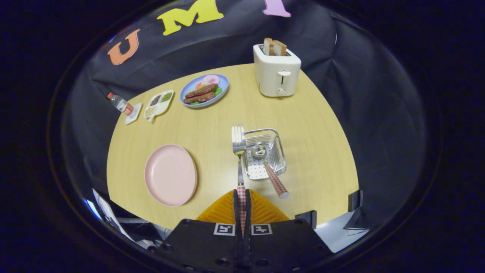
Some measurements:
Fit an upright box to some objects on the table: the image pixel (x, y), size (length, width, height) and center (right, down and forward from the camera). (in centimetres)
- pink plate: [170, 176], [22.7, 20.7, 2.9], [-23.2, 13.7, 30.7] cm

